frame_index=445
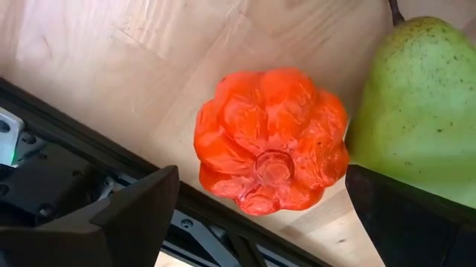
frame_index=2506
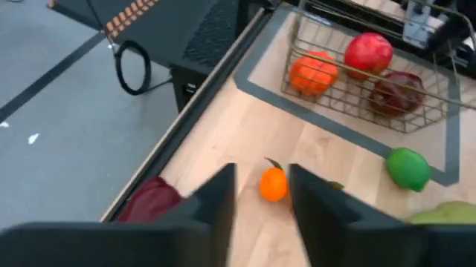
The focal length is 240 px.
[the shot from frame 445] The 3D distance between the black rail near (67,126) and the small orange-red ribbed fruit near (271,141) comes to 14.5 cm.
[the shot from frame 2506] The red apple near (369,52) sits 42.2 cm from the camera.
